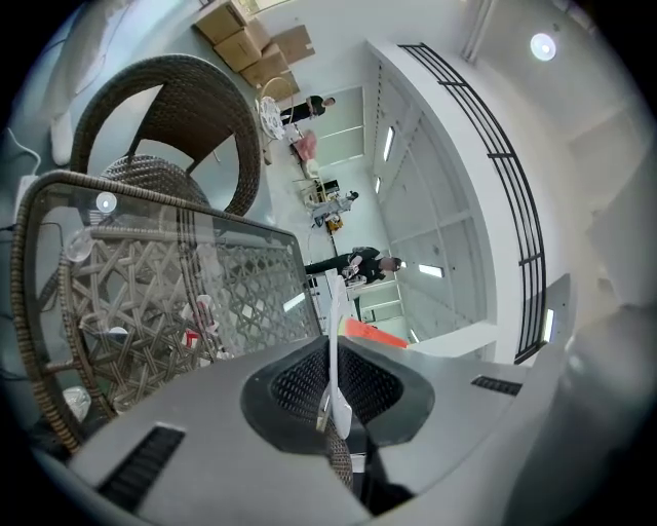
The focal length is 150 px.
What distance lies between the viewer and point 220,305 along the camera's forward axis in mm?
207

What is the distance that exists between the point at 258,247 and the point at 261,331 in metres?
0.19

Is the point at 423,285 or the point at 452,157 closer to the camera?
the point at 452,157

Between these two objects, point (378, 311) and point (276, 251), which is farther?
point (378, 311)

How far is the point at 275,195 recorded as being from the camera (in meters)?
2.43

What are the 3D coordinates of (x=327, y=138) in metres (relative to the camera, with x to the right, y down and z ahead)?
(-0.054, -3.843, 4.091)

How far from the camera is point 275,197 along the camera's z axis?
94.80 inches

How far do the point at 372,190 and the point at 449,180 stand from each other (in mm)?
3552

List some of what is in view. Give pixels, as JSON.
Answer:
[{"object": "wedge", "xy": [372, 334]}, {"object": "plate", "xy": [336, 320]}]

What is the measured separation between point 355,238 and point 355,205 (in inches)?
46.26

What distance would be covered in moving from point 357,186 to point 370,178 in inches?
22.11

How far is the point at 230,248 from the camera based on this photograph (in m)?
0.26

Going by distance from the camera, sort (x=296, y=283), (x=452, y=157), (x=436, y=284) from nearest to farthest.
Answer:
(x=296, y=283) → (x=452, y=157) → (x=436, y=284)

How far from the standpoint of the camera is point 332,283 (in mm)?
1652

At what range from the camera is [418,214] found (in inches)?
128.54

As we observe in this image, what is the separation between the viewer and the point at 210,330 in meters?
0.18

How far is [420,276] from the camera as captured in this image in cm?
408.6

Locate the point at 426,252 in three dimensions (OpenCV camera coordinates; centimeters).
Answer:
(232.4, -21.6, 336.8)
